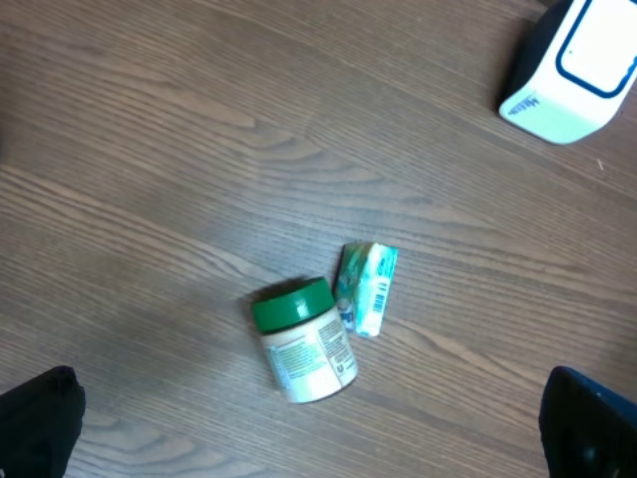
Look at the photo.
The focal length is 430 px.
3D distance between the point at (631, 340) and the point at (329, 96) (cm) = 41
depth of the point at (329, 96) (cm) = 41
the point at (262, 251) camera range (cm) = 39
